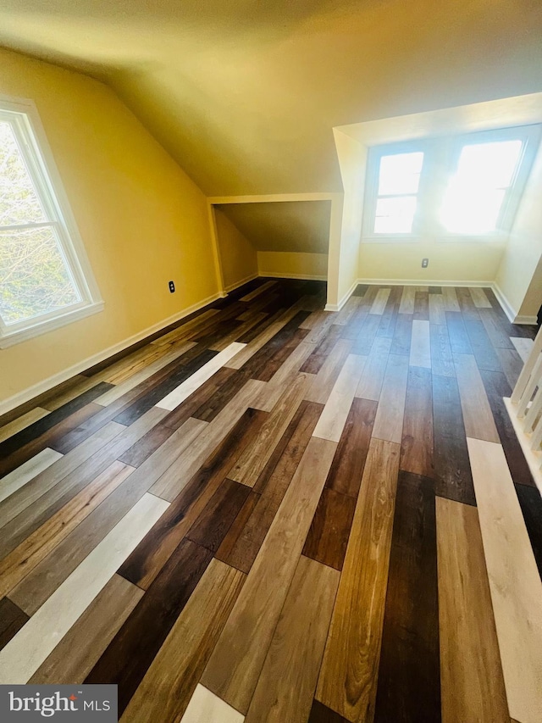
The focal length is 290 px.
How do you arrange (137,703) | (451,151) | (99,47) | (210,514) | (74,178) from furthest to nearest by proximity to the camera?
(451,151) → (74,178) → (99,47) → (210,514) → (137,703)

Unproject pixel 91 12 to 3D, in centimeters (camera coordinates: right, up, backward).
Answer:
(-84, 163, -134)

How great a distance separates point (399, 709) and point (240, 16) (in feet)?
8.95

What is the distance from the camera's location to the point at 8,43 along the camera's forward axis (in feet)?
5.25

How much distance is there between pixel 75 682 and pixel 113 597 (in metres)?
0.21

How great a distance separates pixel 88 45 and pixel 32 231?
116 centimetres

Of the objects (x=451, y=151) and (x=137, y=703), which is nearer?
(x=137, y=703)

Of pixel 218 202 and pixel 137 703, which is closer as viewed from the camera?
pixel 137 703

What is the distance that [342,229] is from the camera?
3029mm

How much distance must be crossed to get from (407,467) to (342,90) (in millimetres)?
2339

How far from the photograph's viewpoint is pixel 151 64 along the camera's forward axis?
189 cm

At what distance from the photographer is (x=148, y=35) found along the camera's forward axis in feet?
5.13

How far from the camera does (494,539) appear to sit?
44.7 inches

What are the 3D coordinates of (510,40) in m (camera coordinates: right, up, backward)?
(1.21, 1.62, -1.45)

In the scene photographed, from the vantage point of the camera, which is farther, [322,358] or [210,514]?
[322,358]

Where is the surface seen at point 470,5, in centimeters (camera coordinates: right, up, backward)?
(90, 161, -129)

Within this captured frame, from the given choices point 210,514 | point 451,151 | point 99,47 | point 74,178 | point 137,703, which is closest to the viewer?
point 137,703

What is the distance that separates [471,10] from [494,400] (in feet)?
6.61

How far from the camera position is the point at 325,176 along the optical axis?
8.85 feet

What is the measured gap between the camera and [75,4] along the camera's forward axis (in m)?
1.28

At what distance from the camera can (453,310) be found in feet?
10.5

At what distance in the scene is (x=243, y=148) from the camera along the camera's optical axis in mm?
2586

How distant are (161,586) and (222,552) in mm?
237
